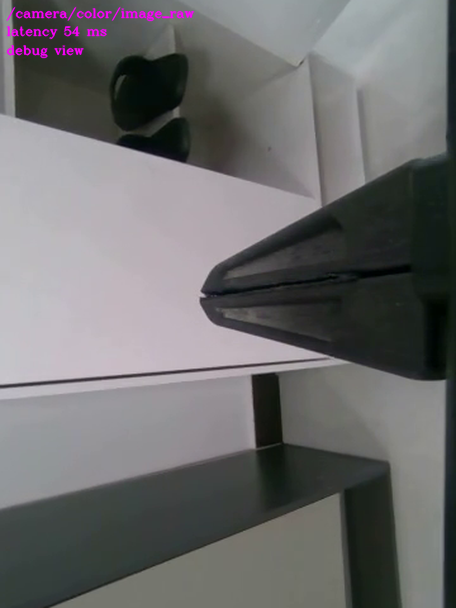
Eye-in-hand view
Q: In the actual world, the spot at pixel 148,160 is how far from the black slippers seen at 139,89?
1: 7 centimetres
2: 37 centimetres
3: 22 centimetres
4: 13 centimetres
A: 3
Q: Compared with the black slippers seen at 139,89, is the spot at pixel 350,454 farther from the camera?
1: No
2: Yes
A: 2
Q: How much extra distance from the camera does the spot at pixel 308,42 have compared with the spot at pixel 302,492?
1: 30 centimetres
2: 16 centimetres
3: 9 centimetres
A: 3
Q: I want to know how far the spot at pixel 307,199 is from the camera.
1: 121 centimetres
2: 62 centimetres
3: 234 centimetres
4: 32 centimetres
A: 2
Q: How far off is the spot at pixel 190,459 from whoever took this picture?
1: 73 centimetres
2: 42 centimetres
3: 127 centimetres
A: 1
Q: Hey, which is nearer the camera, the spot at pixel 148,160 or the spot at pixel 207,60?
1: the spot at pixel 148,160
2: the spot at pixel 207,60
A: 1
